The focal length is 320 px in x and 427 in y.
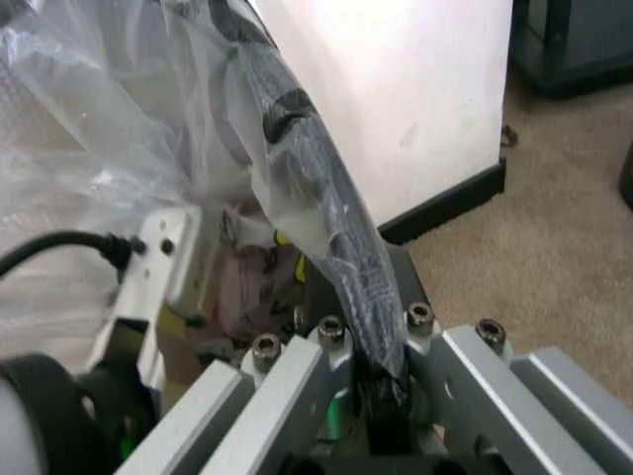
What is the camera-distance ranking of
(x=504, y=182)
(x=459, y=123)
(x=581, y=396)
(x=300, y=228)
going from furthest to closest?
1. (x=504, y=182)
2. (x=459, y=123)
3. (x=300, y=228)
4. (x=581, y=396)

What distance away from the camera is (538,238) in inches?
20.44

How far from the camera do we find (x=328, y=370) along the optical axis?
0.087 m

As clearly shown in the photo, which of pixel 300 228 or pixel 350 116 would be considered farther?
pixel 350 116

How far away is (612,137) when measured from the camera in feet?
1.983

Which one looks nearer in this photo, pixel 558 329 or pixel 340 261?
pixel 340 261

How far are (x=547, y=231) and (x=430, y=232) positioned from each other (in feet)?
0.598

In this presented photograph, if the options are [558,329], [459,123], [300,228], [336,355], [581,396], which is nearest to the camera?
[581,396]

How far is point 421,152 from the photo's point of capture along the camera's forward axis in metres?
0.514

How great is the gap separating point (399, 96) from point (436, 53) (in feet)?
0.219

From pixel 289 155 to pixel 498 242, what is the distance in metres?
0.534

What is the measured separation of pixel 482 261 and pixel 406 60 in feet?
0.888

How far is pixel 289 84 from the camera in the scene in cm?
10.8

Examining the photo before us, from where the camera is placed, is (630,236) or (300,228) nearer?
(300,228)

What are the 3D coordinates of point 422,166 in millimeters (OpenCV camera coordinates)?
(180, -92, 526)

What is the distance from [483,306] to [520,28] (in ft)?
2.073

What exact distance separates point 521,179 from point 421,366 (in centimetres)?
64.1

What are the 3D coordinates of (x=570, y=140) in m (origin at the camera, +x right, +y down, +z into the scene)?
(0.513, -0.151, 0.632)

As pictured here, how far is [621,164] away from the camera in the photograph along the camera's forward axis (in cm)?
56.2

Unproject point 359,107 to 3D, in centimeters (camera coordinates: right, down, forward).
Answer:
(6.6, -14.1, 45.2)

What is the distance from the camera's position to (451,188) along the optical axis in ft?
1.850

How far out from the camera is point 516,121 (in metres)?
0.705

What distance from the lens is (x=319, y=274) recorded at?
11.1 centimetres
